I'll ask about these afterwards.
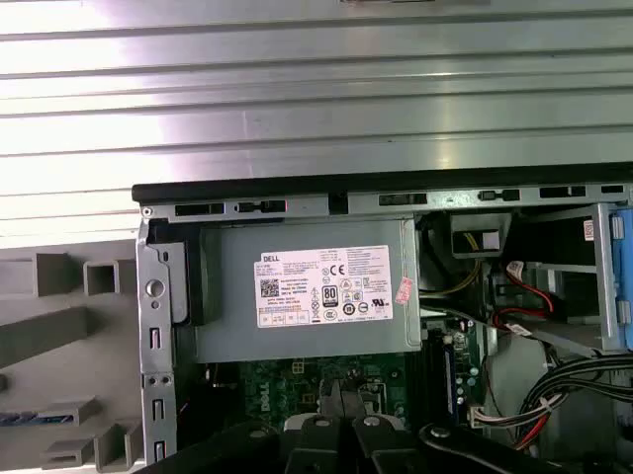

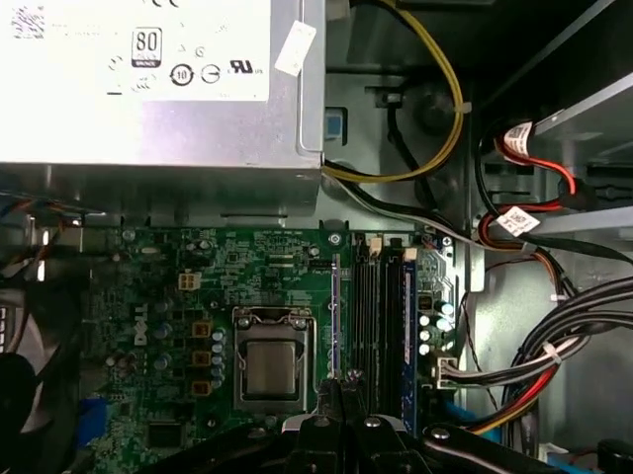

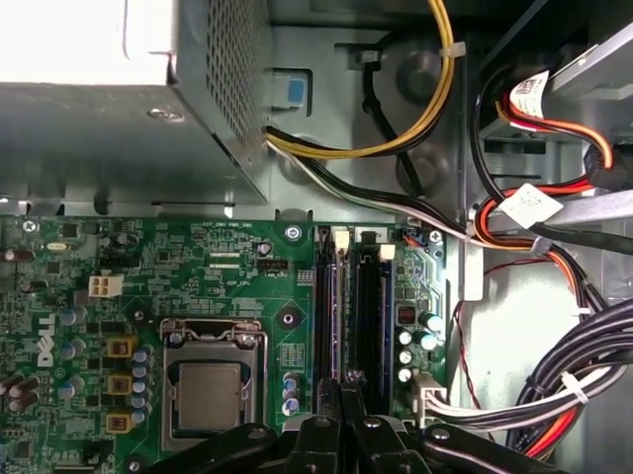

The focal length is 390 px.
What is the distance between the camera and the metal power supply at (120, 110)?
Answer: 0.069m from the camera.
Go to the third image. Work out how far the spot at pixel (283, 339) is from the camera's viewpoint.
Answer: Depth: 0.197m.
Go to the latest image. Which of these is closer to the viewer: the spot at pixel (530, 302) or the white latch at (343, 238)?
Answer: The white latch at (343, 238) is closer to the camera.
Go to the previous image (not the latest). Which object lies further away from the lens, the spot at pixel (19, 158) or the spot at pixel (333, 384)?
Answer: the spot at pixel (333, 384)
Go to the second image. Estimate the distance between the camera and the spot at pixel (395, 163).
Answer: Maybe 0.266m.
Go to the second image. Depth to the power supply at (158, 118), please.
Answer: Roughly 0.111m from the viewpoint.
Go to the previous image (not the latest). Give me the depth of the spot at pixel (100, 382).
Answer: It's 0.245m away.
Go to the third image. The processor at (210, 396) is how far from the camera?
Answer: 0.190m, roughly.
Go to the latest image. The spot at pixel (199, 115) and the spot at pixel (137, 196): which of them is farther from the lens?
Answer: The spot at pixel (137, 196), it's more distant.
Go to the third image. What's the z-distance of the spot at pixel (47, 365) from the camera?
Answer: Looks like 0.195m.
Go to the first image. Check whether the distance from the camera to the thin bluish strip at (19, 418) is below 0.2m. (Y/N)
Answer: N
